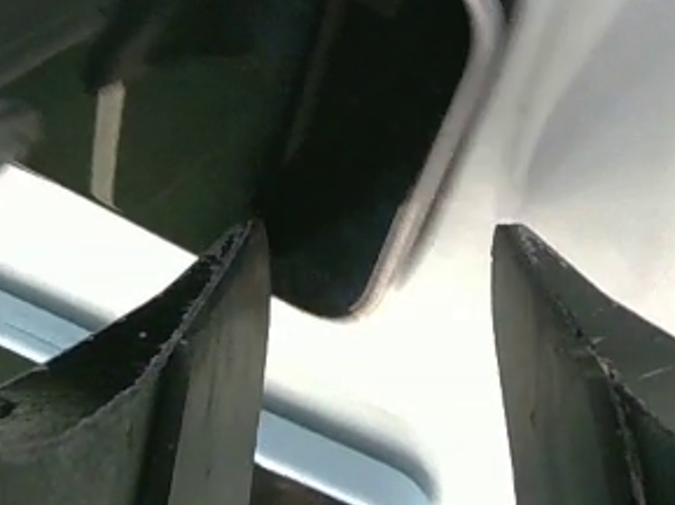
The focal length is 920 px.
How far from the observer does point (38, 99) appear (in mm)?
161

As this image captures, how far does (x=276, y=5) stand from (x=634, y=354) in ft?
0.241

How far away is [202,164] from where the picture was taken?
15.8 centimetres

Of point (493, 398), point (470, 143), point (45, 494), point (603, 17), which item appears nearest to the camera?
point (45, 494)

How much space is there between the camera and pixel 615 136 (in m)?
0.142

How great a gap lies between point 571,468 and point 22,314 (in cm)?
14.9

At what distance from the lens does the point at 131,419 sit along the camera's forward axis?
7.7 centimetres

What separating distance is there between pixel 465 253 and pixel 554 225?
18 millimetres

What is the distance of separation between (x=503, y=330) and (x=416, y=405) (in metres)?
0.061

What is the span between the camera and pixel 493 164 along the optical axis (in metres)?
0.152

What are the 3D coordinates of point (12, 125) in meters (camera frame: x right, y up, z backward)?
(-0.049, 0.019, -0.138)

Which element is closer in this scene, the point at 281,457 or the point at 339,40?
the point at 339,40

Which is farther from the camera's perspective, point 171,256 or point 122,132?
point 171,256

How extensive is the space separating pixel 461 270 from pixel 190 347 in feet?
0.265

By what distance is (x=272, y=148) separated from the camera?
0.150 meters

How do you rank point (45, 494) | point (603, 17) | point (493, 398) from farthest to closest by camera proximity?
1. point (493, 398)
2. point (603, 17)
3. point (45, 494)

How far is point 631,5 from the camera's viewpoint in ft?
0.421

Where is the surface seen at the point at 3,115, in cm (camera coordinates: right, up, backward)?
(-4.9, 2.0, -13.5)

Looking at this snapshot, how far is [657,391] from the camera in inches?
3.20

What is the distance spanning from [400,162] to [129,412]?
0.238ft

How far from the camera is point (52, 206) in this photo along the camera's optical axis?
0.192 meters

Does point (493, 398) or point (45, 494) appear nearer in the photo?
point (45, 494)

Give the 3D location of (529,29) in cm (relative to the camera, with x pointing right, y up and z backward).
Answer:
(2.9, 3.4, -13.6)
